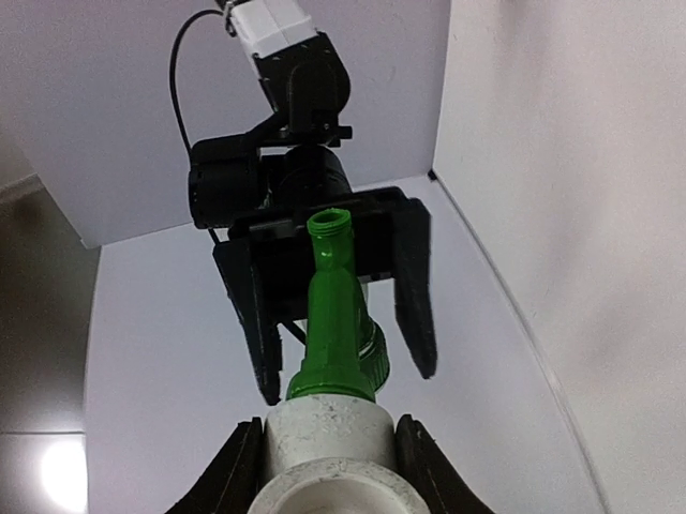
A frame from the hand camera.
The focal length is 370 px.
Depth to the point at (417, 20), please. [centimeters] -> The point at (417, 20) sits about 62.4 centimeters away.
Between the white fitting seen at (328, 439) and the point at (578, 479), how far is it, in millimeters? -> The distance is about 673 millimeters.
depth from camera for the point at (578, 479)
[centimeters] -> Somewhere near 45.3 centimeters.
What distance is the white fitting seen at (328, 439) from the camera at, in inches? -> Close to 3.1 inches.
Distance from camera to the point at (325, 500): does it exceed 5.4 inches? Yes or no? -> No
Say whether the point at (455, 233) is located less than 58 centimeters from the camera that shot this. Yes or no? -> No
